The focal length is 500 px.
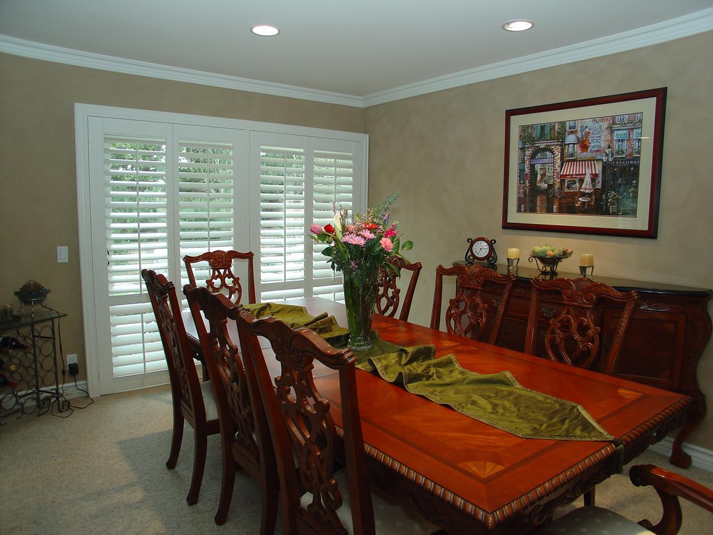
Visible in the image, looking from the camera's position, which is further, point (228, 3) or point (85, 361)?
point (85, 361)

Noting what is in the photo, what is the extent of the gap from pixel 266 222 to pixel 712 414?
3.46 meters

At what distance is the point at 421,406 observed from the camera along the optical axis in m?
1.70

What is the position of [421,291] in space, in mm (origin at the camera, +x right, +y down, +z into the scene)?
(600, 219, 4621)

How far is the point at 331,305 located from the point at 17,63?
2663 millimetres

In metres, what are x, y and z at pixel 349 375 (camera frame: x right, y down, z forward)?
(-0.02, 0.27, 1.27)

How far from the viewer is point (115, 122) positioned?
369cm

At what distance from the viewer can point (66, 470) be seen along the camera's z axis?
2791 mm

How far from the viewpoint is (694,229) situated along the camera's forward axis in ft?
9.47

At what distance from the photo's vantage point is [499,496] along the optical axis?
1.19 metres

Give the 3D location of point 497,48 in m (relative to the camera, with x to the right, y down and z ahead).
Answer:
(0.95, -1.47, 3.37)

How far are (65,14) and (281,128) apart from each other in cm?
192

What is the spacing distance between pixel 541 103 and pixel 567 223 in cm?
88

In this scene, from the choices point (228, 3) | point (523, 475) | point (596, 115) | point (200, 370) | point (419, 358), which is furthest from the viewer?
point (200, 370)

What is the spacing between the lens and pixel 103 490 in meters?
2.60

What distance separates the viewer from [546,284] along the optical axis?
2.41 meters

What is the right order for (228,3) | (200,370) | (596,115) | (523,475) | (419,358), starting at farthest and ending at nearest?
(200,370)
(596,115)
(228,3)
(419,358)
(523,475)

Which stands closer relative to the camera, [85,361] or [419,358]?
[419,358]

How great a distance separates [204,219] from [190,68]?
46.7 inches

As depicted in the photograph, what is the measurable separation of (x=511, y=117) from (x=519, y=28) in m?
0.87

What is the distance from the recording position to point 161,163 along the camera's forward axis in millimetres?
3871

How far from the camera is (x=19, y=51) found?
11.0 feet

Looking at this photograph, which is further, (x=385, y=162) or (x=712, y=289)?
(x=385, y=162)
